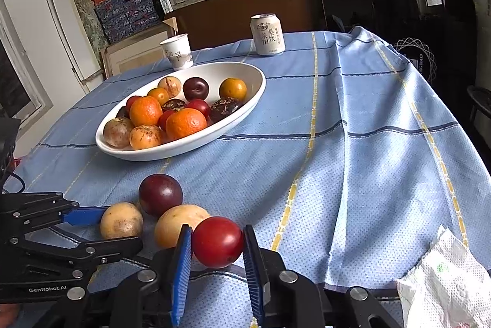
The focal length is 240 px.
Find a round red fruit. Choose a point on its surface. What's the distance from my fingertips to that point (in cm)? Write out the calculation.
Where the fingertips would meet: pixel (219, 237), depth ≈ 12.9 cm
Round red fruit: pixel (216, 236), depth ≈ 11.1 cm
Ahead = object depth - fingertip depth = 11.1 - 12.9 = -1.8 cm
Right of the fingertips ≈ -0.1 cm
Down from the fingertips ≈ -0.5 cm
Straight-line distance = √(ahead² + right² + down²) = √((-1.8)² + (-0.1)² + (-0.5)²) = 1.9 cm
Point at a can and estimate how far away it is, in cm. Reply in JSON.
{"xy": [265, 27], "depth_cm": 41.1}
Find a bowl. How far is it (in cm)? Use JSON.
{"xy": [212, 72], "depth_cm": 39.6}
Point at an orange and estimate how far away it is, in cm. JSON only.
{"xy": [146, 110], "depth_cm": 28.0}
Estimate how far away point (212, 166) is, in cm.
24.5
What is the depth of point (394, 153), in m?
0.177
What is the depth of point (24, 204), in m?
0.166
